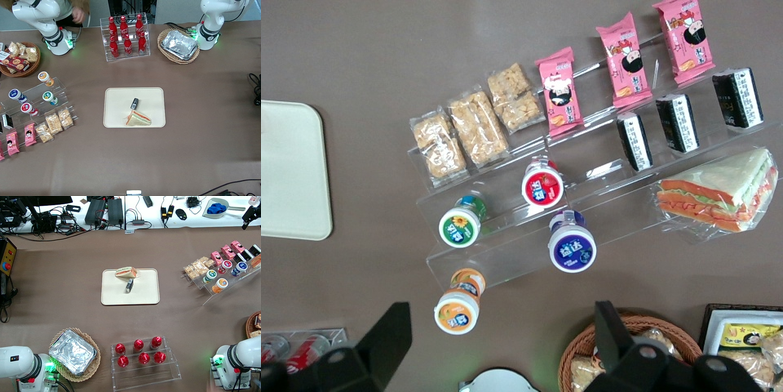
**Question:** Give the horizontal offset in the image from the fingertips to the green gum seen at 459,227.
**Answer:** 8.2 centimeters left

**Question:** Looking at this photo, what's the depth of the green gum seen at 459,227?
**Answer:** about 43.2 centimeters

